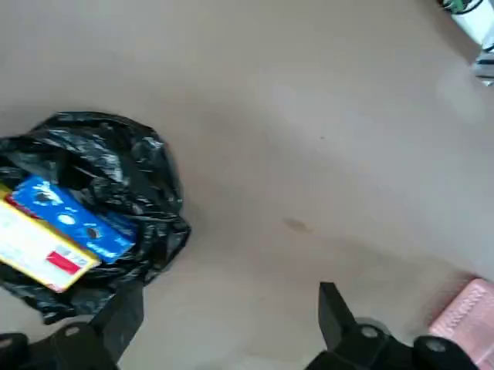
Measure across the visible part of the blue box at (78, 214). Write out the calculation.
Real size: about 17.7 cm
Endpoints: (26, 180), (128, 248)
Size in the image = sqrt((128 - 26)^2 + (248 - 180)^2) = 123 px
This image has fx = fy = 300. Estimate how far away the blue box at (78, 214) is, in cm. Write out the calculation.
Distance = focal length * real size / size in the image = 300 * 17.7 / 123 = 43.2 cm
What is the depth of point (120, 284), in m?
0.54
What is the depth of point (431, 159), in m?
0.66
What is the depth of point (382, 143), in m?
0.61
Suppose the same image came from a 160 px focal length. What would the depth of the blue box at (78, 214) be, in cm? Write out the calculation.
Distance = focal length * real size / size in the image = 160 * 17.7 / 123 = 23.0 cm
